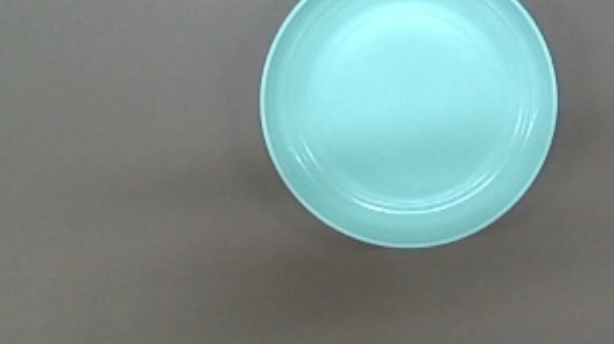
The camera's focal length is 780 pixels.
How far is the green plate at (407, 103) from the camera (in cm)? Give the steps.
True size ≈ 19.7 cm
Opposite edges: (260, 101), (556, 101)
Apparent size = 556 - 260 = 296 px
Depth = focal length × true size / apparent size = 780 × 19.7 / 296 = 51.9 cm
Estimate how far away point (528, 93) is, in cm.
52.9
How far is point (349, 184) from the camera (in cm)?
54.2
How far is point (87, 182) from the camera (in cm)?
55.2
